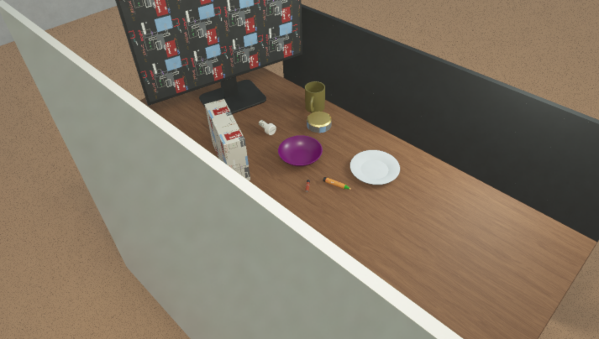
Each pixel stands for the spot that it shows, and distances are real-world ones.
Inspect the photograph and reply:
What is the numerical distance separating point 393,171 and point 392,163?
0.120ft

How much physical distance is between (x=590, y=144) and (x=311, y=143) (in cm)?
84.7

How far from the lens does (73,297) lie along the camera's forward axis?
80.57 inches

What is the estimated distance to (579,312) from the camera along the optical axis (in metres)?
1.955

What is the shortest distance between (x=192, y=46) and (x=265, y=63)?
29.8cm

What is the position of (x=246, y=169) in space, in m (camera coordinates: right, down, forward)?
(-0.160, 0.001, 1.384)

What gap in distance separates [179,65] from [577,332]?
1.863 m

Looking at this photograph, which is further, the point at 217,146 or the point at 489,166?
the point at 489,166

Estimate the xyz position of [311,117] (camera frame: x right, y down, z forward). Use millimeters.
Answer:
(40, -178, 1577)

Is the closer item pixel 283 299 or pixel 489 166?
pixel 283 299

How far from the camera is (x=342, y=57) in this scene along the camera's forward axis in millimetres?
1954

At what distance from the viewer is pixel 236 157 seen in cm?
133.5

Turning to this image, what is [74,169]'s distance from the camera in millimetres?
2633

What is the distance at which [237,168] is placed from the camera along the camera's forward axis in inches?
53.72

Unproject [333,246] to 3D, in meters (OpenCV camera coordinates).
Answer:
(0.047, 0.106, 0.637)

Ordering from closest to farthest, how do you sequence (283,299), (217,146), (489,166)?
(283,299) < (217,146) < (489,166)

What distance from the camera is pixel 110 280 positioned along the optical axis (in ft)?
6.904

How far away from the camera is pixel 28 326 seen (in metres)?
1.951

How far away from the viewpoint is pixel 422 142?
189.3cm

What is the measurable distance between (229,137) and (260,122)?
0.288 meters

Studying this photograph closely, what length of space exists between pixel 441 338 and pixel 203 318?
108.3 centimetres

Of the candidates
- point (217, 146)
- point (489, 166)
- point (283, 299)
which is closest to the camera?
point (283, 299)
